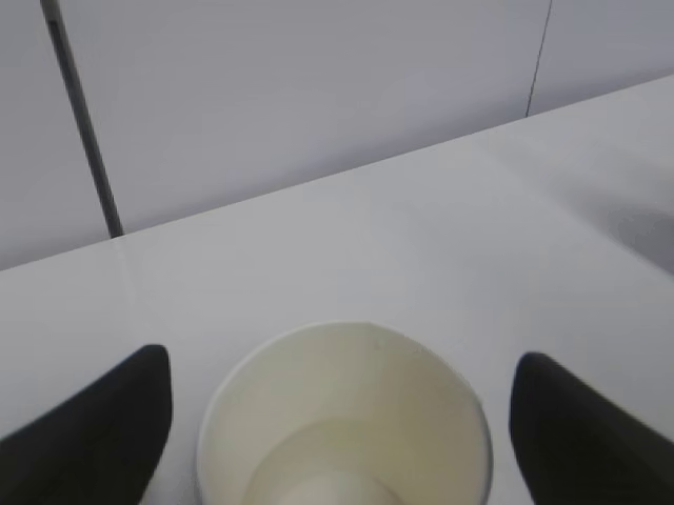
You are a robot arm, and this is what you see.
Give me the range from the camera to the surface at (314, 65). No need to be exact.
Somewhere near 36 centimetres.
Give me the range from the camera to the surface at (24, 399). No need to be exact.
Somewhere near 23 centimetres.
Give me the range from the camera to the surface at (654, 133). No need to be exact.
Somewhere near 47 centimetres.
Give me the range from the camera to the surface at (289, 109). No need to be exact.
Somewhere near 37 centimetres.
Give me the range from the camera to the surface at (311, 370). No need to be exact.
Somewhere near 16 centimetres.
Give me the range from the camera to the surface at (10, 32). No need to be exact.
Somewhere near 26 centimetres.
